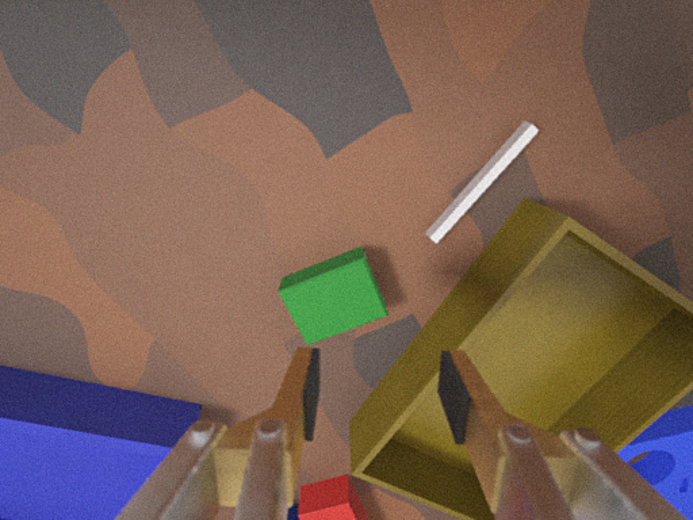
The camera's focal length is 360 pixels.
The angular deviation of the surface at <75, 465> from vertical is 90°.
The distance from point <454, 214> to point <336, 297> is 3 in.
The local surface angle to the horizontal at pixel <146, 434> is 90°.
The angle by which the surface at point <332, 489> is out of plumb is 0°.
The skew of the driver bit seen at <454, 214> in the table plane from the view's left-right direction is 52°.
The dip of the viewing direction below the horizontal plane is 68°.
